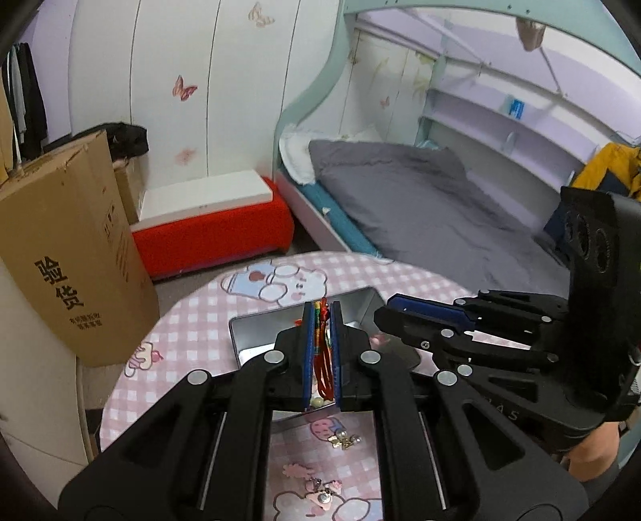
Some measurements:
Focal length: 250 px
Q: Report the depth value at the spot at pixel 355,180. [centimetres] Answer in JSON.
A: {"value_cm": 103.0}
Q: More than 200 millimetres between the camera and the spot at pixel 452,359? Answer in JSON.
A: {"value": false}
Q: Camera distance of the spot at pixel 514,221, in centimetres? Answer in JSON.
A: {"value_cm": 103.1}
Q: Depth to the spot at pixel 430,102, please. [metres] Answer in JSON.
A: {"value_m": 1.503}
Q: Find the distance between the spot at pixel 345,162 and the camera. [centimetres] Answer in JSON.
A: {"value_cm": 112.9}
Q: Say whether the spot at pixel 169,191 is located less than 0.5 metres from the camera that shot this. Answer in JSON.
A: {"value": false}
